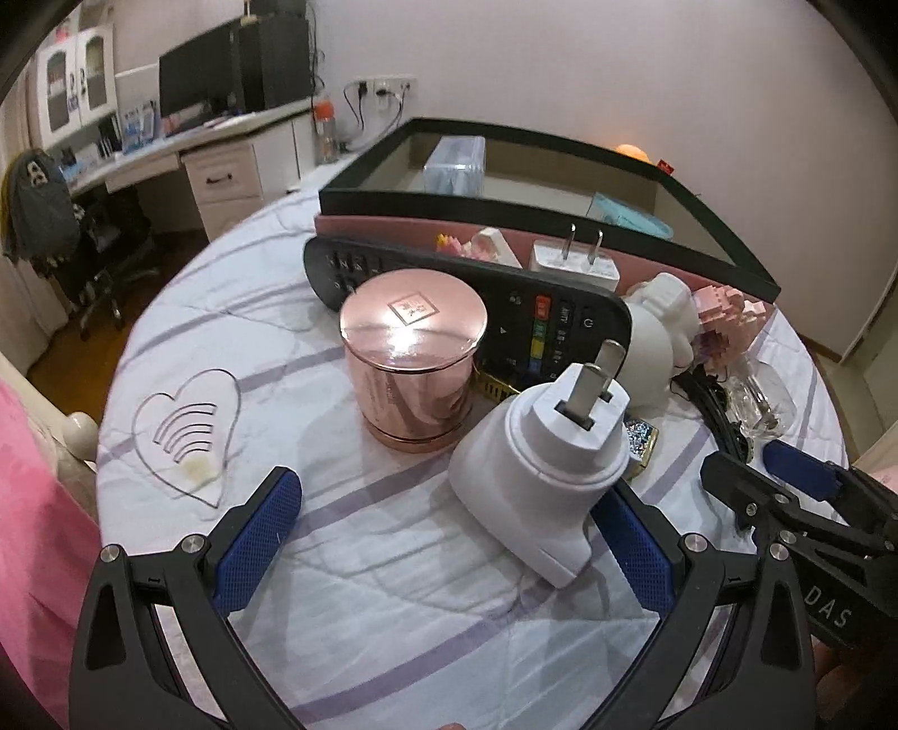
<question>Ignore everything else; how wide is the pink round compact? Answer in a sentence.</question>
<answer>From the image, the width of the pink round compact is estimated at 3.7 centimetres.</answer>
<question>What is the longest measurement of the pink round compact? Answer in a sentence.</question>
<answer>The longest side of the pink round compact is approximately 6.3 centimetres.</answer>
